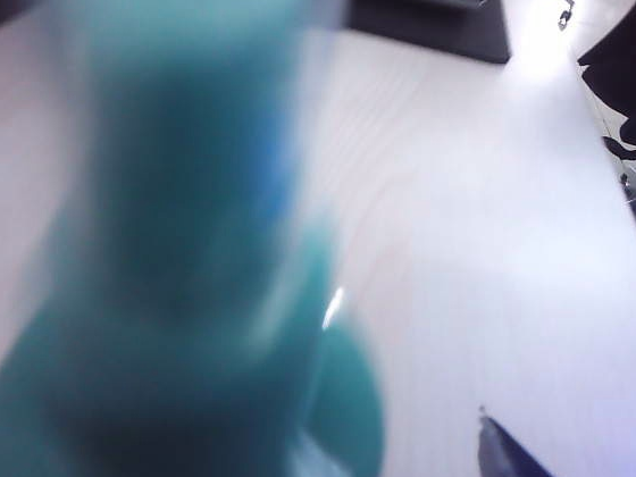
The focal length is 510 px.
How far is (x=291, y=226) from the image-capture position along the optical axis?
0.183 m

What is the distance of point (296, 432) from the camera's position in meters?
0.128

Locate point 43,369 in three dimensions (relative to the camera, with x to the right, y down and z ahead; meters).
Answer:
(-0.069, 0.033, 0.133)

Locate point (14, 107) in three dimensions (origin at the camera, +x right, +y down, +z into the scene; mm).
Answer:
(-122, -53, 211)

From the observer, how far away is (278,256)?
172mm

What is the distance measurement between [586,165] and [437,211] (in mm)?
95

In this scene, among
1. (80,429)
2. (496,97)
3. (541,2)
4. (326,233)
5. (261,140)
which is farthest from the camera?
(541,2)

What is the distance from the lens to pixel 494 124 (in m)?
0.264

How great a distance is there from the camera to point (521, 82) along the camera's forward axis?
1.001 feet

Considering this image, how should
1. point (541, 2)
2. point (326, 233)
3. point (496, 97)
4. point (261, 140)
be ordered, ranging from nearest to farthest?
1. point (326, 233)
2. point (261, 140)
3. point (496, 97)
4. point (541, 2)

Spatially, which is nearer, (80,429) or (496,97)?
(80,429)

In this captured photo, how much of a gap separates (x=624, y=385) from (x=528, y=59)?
241 millimetres

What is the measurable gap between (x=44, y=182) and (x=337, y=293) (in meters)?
0.109

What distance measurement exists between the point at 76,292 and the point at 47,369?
0.080ft

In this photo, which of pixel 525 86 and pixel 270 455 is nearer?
pixel 270 455

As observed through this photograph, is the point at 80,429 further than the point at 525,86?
No

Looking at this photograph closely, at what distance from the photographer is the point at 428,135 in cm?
24.7

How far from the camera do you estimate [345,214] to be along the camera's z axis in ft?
0.640

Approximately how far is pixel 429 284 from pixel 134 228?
0.101 metres

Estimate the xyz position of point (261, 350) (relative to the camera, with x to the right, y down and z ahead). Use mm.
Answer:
(-16, 31, 144)

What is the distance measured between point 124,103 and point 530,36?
0.285 m

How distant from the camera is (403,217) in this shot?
19.9 centimetres

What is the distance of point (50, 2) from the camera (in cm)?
26.6
